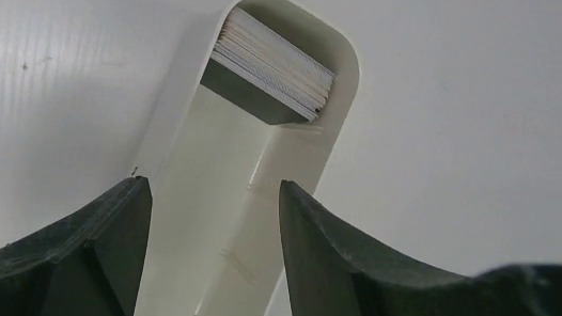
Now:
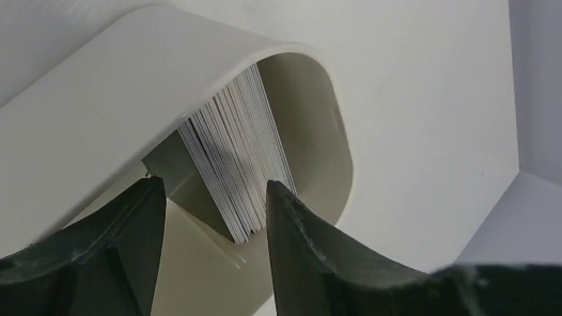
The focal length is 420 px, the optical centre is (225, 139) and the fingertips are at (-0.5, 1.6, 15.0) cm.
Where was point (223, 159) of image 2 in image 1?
[265, 72]
